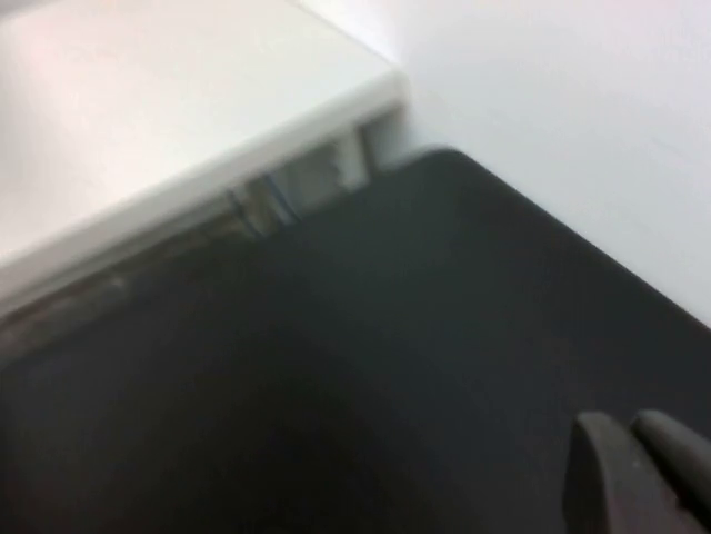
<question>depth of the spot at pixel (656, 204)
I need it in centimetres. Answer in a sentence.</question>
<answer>The camera is separated from the spot at pixel (656, 204) by 48.3 centimetres.</answer>
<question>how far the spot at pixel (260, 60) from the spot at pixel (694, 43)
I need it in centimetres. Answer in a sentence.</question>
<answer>The distance of the spot at pixel (260, 60) from the spot at pixel (694, 43) is about 58.9 centimetres.</answer>
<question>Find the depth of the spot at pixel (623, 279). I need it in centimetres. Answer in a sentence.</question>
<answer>The camera is separated from the spot at pixel (623, 279) by 57.8 centimetres.</answer>
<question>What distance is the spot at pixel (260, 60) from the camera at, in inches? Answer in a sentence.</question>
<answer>In camera coordinates, the spot at pixel (260, 60) has a depth of 34.2 inches.</answer>
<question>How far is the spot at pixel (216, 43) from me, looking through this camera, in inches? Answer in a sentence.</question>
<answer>Seen from the camera, the spot at pixel (216, 43) lies at a depth of 36.2 inches.</answer>
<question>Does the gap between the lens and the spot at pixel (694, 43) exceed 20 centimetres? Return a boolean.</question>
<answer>True</answer>
